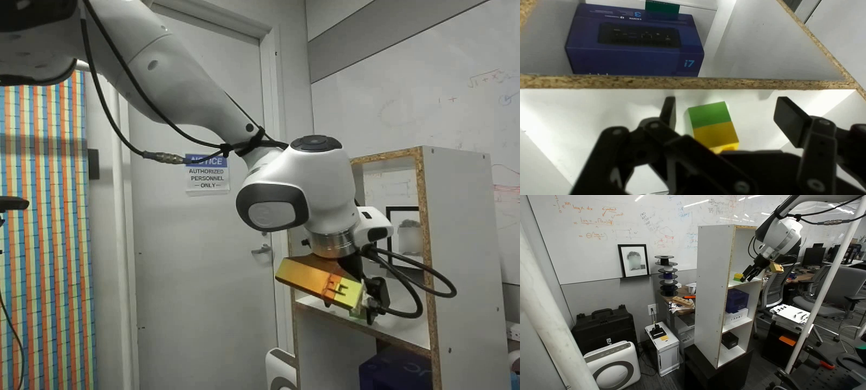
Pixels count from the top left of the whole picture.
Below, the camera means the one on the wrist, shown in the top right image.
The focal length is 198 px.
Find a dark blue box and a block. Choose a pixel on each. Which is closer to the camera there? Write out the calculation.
Dark blue box: at (636, 54), depth: about 25.7 cm
Block: at (713, 122), depth: about 15.9 cm
Comparison: 15.9 < 25.7
Closer: block
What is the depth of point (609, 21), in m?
0.276
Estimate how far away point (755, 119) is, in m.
0.198
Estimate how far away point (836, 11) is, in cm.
123.6
